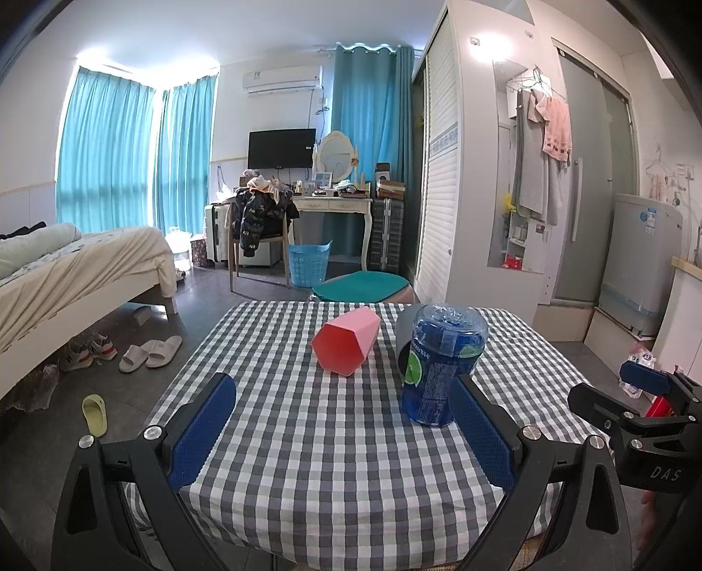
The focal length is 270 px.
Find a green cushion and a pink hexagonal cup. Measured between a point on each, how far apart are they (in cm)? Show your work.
Green cushion: pixel (360, 286), depth ≈ 76.5 cm
Pink hexagonal cup: pixel (346, 340), depth ≈ 30.6 cm
Difference in the image plane ≈ 10.0 cm
Depth difference = 76.5 - 30.6 = 45.9 cm
Straight-line distance = sqrt(difference in the image plane^2 + depth difference^2) = sqrt(10.0^2 + 45.9^2) = 47.0 cm
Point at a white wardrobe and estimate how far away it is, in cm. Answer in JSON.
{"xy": [443, 197], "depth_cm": 141.4}
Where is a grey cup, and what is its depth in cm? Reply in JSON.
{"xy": [403, 338], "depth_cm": 30.5}
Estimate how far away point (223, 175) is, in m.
2.71
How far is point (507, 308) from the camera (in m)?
1.30
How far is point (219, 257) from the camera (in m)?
2.64
